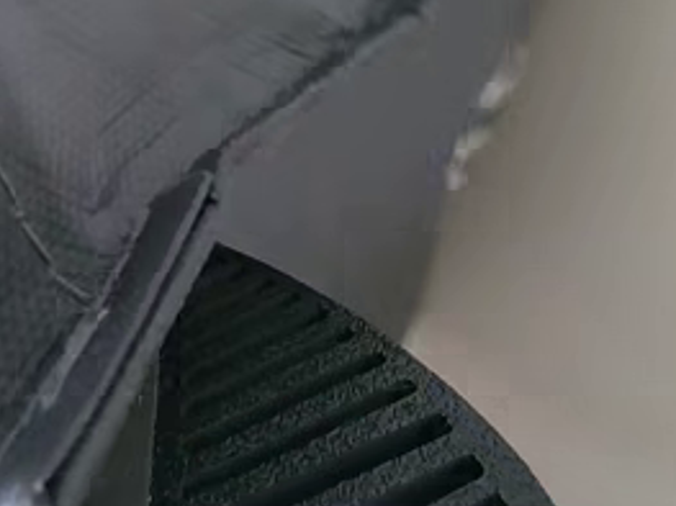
(1) Which sits further from the lens, the spot at pixel (361, 450) or the spot at pixel (497, 127)?
Solution: Looks like the spot at pixel (497, 127).
(2) What is the true 3D distance from the spot at pixel (361, 450) to the spot at pixel (582, 445) (cm)? No need to be exact.
Solution: About 21 cm, straight-line.
(3) Does the spot at pixel (309, 481) or the spot at pixel (579, 458) sit farther from the camera?
Solution: The spot at pixel (579, 458) is farther.
(4) What's the length of the vector from the spot at pixel (497, 127) to the spot at pixel (533, 407) (cm)? No need to be exact.
Solution: Somewhere around 11 cm.
